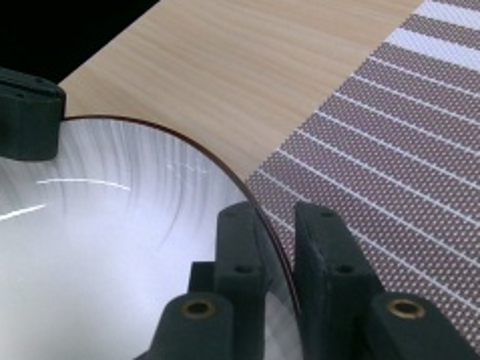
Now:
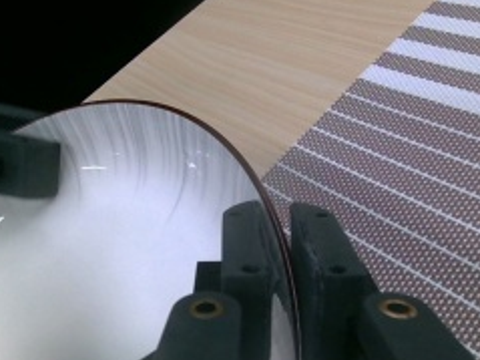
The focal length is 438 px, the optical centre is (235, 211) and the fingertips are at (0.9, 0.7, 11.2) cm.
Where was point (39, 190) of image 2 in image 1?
[36, 153]
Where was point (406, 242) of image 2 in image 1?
[411, 239]
